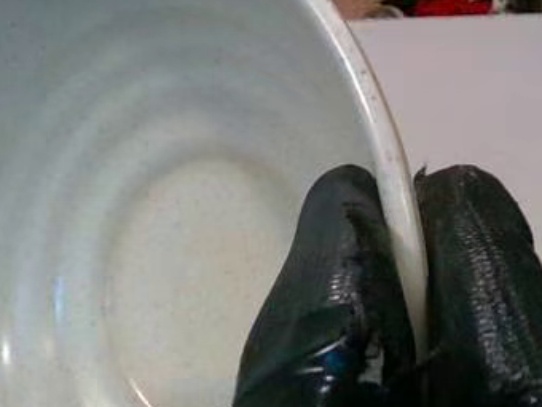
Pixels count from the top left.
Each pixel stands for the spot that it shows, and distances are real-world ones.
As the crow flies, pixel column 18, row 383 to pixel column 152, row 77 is 8 cm.
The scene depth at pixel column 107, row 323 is 16 cm.
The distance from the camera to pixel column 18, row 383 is 16 cm.
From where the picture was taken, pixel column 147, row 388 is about 15 cm away.
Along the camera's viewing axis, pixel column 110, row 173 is 16 cm out.
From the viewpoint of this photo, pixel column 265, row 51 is 12 cm away.
